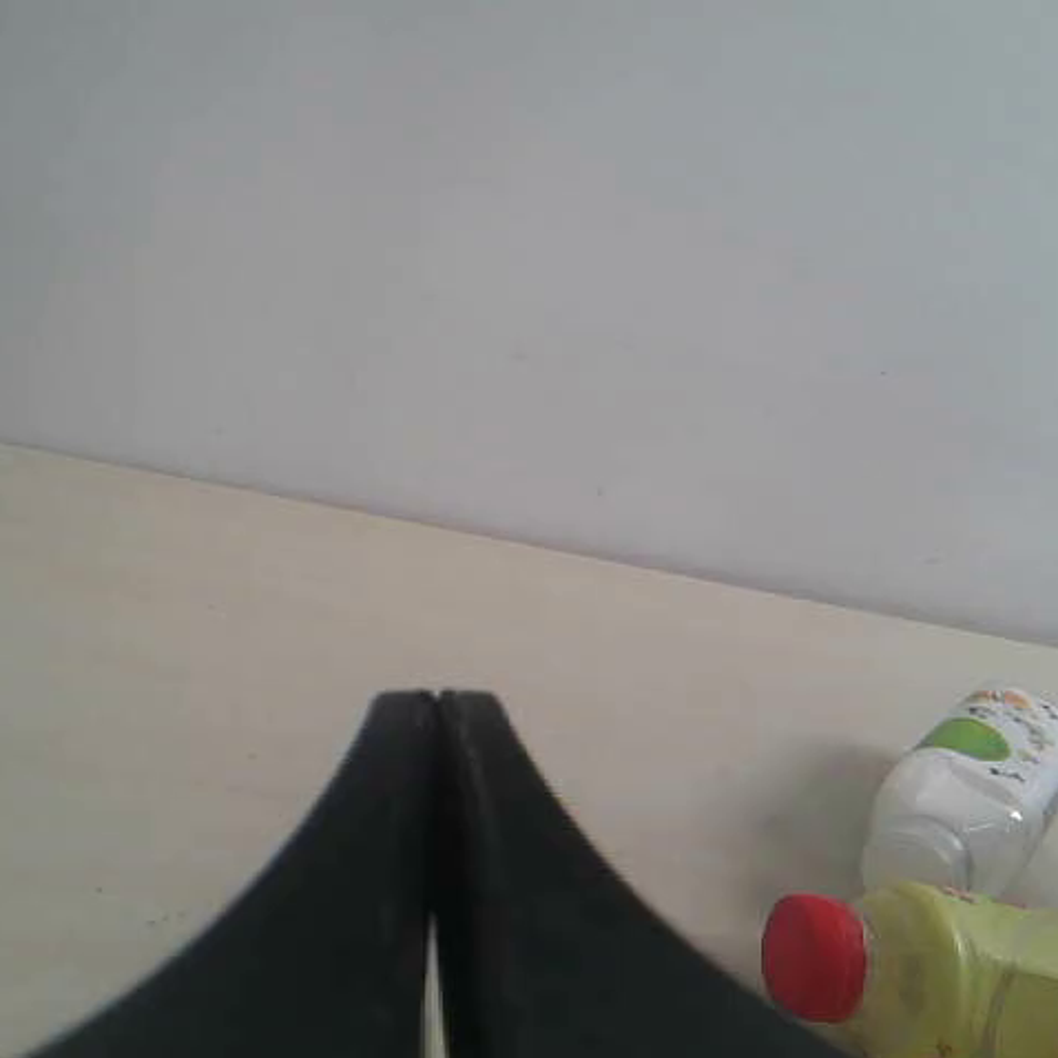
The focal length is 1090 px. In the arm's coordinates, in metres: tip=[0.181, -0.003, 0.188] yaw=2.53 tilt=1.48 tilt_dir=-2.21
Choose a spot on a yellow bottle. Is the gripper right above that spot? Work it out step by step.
Yellow bottle: pixel (970, 972)
Where the gripper would land: below the picture
Offset right in the picture: about 0.215 m
Offset up in the picture: about 0.152 m
Picture right, in the arm's axes = (cos(yaw), sin(yaw)) = (cos(2.53), sin(2.53)) = (-0.819, 0.574)
Picture up, in the arm's axes = (-sin(yaw), cos(yaw)) = (-0.574, -0.819)
Move = offset right * picture right + offset up * picture up = 0.215 * (-0.819, 0.574) + 0.152 * (-0.574, -0.819) = (-0.263, -0.001) m
Goal = tip + move = (0.181, -0.003) + (-0.263, -0.001) = (-0.082, -0.004) m
Length of the move = sqrt((-0.263)^2 + (-0.001)^2) = 0.263 m
Lined up (within 0.02 m)? 0.263 >= 0.02, so no
